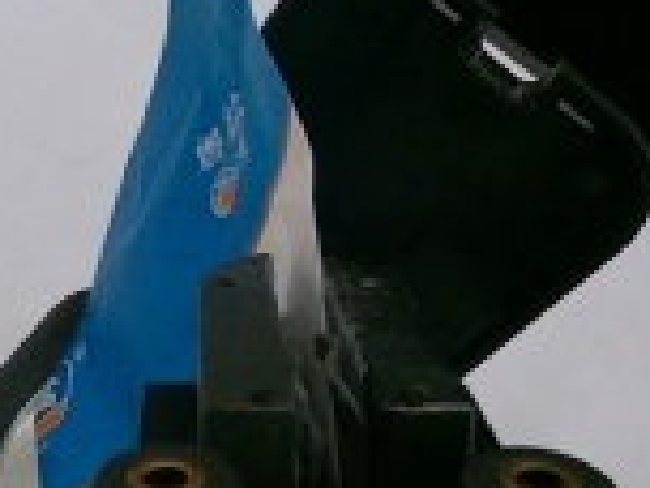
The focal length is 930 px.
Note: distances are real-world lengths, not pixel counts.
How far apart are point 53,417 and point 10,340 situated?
0.098 meters

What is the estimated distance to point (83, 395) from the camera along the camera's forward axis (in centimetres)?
16.8

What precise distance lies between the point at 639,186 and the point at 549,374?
20.1cm

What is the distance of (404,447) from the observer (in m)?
0.082

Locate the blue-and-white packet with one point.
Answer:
[186,211]

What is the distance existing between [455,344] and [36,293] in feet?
0.455

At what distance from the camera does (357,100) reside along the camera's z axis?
169 mm

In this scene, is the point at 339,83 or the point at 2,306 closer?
the point at 339,83

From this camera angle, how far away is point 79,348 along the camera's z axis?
0.173 metres

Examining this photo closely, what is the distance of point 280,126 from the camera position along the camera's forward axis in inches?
5.24

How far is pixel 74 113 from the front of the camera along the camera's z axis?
0.309 metres

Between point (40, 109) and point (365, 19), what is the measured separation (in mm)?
173

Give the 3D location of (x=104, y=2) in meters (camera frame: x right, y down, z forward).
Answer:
(-0.081, -0.089, 0.341)

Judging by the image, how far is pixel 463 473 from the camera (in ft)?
0.253

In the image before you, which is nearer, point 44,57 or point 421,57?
point 421,57

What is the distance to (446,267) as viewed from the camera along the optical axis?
178mm

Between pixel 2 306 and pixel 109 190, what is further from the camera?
pixel 109 190

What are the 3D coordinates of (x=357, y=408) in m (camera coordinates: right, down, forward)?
(0.003, 0.016, 0.088)
